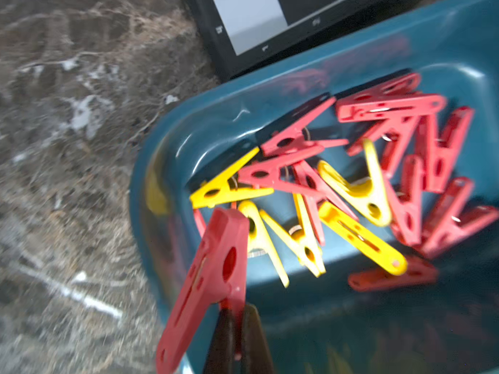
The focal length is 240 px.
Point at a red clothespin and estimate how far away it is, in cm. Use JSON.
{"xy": [215, 280], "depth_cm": 7.8}
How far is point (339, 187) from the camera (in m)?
0.162
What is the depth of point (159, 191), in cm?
13.1
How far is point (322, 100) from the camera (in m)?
0.166
